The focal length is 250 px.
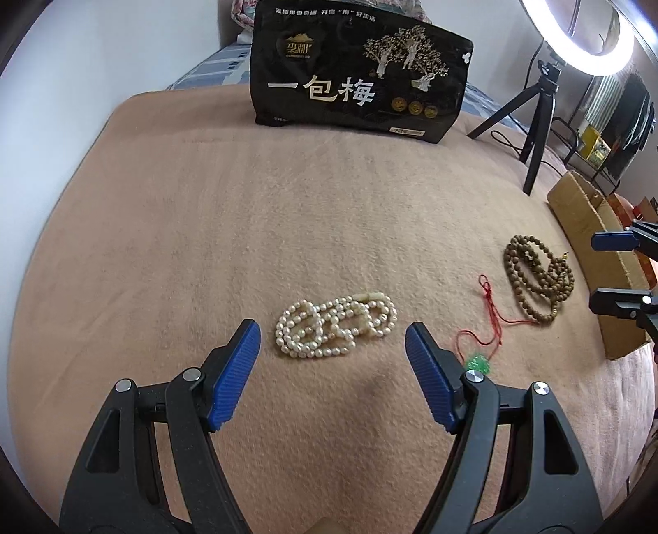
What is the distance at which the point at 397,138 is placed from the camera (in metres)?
0.27

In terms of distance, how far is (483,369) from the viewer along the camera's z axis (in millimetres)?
128

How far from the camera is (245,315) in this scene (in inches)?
5.20

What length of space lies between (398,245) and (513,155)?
0.37m

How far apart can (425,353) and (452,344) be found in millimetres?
63

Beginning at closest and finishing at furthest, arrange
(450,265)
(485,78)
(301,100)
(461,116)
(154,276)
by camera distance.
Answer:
(154,276)
(450,265)
(301,100)
(461,116)
(485,78)

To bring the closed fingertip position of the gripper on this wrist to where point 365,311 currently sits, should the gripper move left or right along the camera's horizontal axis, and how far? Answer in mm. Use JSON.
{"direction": "right", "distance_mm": 20}

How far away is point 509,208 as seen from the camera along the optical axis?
0.760 ft

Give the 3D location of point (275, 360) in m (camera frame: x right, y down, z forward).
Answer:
(-0.028, 0.052, 0.121)

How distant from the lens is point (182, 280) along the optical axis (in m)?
0.14

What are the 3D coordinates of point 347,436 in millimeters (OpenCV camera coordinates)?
(9, 88, 104)

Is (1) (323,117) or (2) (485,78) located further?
(2) (485,78)

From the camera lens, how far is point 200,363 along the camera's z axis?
11.3 cm

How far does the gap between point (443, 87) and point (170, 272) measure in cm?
31.5

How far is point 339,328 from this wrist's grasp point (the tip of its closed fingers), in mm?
6

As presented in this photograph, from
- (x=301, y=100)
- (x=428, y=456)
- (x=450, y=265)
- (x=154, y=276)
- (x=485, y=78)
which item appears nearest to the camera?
(x=428, y=456)

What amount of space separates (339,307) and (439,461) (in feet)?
0.36

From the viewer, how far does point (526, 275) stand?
0.18m

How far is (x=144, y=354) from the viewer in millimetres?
107

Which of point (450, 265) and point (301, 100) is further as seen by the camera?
point (301, 100)

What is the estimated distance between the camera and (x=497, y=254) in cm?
18.7

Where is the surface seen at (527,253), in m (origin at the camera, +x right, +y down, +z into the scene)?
(0.187, -0.006, 0.188)

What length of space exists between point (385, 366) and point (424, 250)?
90 mm

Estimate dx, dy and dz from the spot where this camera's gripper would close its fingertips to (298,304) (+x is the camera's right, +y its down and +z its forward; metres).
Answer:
(-0.017, -0.009, 0.009)

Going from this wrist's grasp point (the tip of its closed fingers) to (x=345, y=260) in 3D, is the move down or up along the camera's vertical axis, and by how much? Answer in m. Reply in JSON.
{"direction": "up", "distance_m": 0.034}

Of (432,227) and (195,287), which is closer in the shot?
(195,287)

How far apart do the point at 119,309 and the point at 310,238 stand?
13.8 centimetres
